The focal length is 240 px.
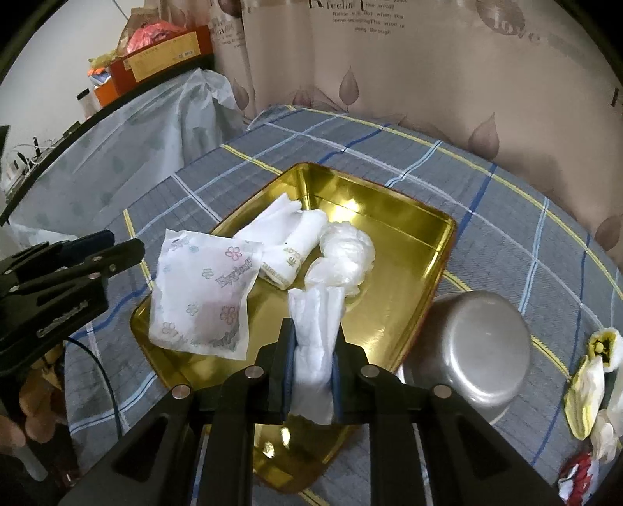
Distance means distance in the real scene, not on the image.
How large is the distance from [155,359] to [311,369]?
0.122 meters

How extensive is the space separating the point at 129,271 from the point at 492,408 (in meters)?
0.382

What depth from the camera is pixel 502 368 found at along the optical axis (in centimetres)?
10.9

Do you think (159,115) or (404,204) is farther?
(159,115)

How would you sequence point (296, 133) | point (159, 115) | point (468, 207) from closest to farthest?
point (468, 207), point (296, 133), point (159, 115)

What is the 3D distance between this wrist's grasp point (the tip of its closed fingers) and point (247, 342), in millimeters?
74

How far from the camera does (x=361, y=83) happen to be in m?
0.358

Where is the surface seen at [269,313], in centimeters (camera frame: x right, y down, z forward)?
(-3.5, 4.2, 19.5)

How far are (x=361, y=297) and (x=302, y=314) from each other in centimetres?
9.9

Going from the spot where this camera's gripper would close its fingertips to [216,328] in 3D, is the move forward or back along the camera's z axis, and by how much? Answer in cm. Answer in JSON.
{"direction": "forward", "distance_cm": 3.6}

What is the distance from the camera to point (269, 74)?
1.352 feet

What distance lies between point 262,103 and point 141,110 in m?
0.413

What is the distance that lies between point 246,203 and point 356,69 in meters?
0.372

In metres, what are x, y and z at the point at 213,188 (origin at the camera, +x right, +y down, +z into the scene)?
(-0.138, -0.108, 0.312)

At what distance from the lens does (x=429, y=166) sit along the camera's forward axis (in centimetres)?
29.6

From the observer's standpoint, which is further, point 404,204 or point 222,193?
point 222,193

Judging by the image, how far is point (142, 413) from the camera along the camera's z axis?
0.143 meters

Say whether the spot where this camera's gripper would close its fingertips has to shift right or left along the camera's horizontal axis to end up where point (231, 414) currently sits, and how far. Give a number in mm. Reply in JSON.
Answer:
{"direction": "left", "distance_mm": 24}

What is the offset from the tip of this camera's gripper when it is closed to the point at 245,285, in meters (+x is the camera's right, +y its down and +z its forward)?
(-0.051, -0.020, 0.051)

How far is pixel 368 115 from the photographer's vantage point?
406 mm

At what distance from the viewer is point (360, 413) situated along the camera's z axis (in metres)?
0.065

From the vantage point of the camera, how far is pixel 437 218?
186 mm

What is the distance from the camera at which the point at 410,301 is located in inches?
7.40

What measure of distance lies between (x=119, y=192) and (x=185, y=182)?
50.0 cm

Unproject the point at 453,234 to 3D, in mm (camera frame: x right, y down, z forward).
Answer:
(113, -24, 165)

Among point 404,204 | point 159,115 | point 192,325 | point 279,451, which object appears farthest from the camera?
point 159,115

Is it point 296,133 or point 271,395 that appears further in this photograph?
point 296,133
